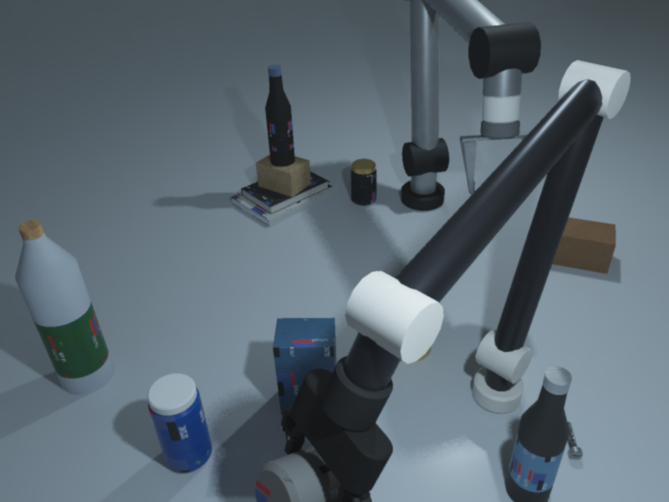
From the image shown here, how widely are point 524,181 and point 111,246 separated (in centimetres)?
102.5

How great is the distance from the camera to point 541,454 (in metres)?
0.74

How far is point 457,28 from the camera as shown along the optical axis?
1.07 meters

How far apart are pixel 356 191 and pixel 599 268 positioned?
56.9 cm

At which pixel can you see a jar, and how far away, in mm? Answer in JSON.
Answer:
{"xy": [297, 479], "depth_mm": 583}

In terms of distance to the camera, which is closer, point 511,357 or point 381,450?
point 381,450

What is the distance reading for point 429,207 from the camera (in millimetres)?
1426

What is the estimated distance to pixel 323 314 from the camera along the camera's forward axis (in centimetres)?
114.2

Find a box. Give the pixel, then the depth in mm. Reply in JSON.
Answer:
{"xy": [586, 245], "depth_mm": 1196}

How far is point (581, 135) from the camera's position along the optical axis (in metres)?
0.75

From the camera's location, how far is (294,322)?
0.90m

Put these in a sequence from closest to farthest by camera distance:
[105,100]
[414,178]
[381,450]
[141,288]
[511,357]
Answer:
[381,450]
[511,357]
[141,288]
[414,178]
[105,100]

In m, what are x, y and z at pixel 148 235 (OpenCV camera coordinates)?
(-0.436, -0.036, 1.385)

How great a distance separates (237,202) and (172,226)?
167 millimetres

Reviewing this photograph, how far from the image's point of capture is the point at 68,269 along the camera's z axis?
0.88 meters

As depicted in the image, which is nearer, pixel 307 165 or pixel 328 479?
pixel 328 479

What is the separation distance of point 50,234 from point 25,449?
63.1cm

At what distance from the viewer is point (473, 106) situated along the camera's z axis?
1.96m

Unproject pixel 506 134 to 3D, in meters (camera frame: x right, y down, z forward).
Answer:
(0.291, -0.198, 1.001)

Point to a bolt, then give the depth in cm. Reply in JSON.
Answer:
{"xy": [574, 448], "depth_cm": 86.1}
